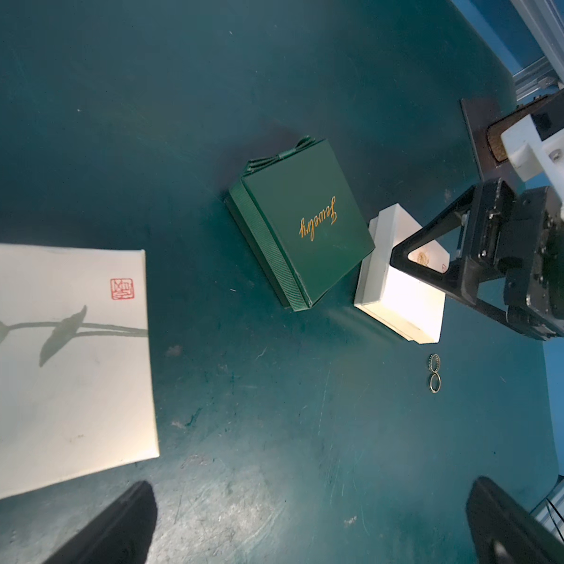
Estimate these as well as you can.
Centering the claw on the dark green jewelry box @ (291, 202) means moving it 1 cm left and 5 cm up.
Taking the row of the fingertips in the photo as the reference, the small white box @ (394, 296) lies above it.
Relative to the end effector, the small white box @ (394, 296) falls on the right.
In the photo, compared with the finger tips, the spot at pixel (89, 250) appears higher.
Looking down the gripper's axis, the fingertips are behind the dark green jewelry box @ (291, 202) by 14 cm.
